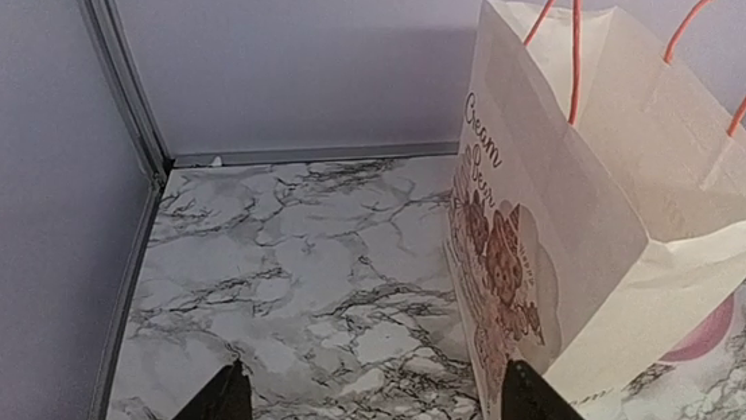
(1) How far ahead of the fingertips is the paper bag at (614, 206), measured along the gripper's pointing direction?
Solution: Around 7.9 cm to go.
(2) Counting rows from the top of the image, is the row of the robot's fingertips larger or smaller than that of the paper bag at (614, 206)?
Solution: The row number is larger for the robot's fingertips.
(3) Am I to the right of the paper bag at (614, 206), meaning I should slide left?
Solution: Nope
